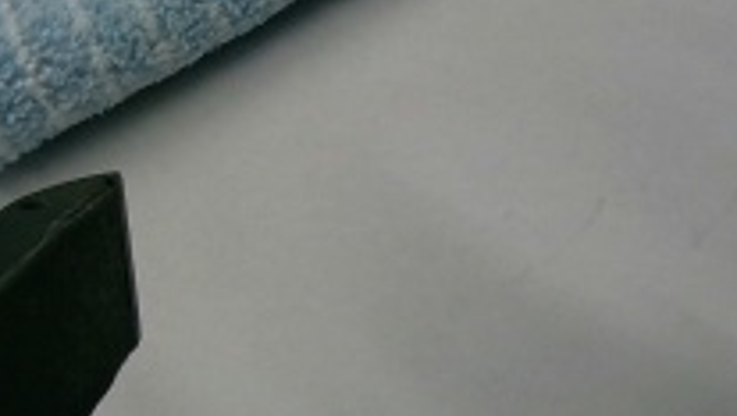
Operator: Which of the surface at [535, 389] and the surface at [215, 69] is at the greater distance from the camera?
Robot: the surface at [215, 69]
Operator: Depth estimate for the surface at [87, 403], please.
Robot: 8.6 cm
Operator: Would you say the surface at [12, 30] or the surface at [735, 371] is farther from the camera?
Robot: the surface at [12, 30]
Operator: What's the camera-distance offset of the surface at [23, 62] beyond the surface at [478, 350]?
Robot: 3.0 cm
